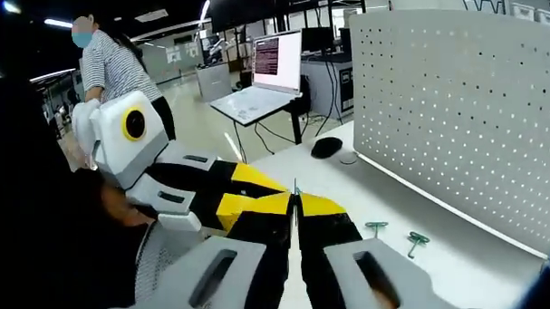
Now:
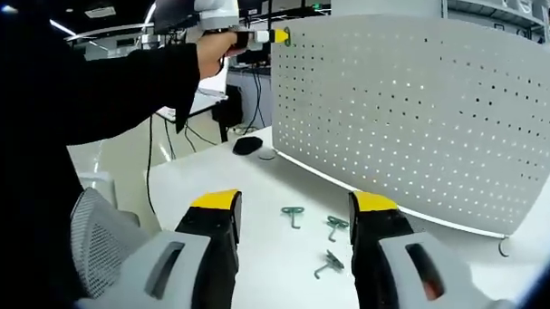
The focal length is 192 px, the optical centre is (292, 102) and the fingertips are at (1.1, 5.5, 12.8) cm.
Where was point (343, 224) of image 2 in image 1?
[424, 240]
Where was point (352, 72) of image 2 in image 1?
[426, 72]
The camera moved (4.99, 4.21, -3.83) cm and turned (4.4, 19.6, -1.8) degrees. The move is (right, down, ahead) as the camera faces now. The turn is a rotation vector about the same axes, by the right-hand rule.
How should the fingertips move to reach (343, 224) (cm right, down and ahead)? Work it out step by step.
In image 1: (424, 240)
Lens distortion: too large to triangulate
Depth by eye ≈ 28.8 cm
Right of the camera ≈ 9.3 cm
Down from the camera ≈ 22.0 cm
Offset = (right, down, depth) - fingertips = (9.3, 22.0, 28.8) - (1.1, 5.5, 12.8) = (8.2, 16.5, 16.0) cm
Between the fingers? no
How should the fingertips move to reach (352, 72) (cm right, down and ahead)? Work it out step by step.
In image 1: (426, 72)
Lens distortion: too large to triangulate
Depth by eye ≈ 34.6 cm
Right of the camera ≈ 11.4 cm
Down from the camera ≈ -5.8 cm
Offset = (right, down, depth) - fingertips = (11.4, -5.8, 34.6) - (1.1, 5.5, 12.8) = (10.3, -11.3, 21.8) cm
Between the fingers? no
